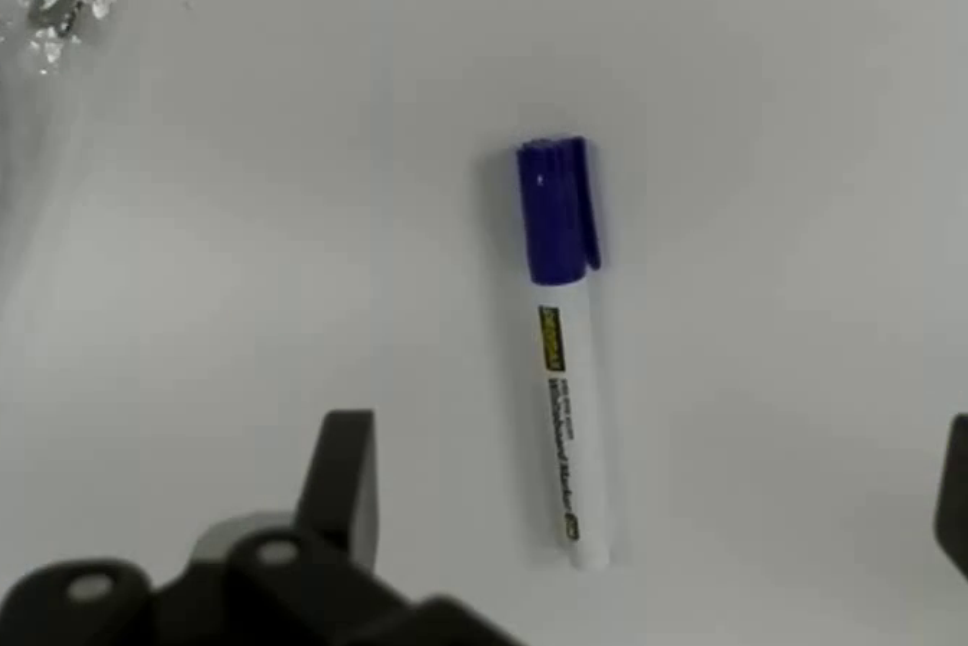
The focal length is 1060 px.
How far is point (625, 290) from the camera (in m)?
0.303
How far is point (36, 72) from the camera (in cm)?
29.0
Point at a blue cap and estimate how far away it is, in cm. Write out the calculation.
Pixel: (555, 157)
Edge pixels: (549, 138), (567, 283)
Size in pixels = sqrt((567 - 549)^2 + (283 - 138)^2) = 146 px
Actual size: about 3.9 cm
Distance = focal length * actual size / size in pixels = 1060 * 3.9 / 146 = 28.3 cm
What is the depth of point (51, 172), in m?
0.301
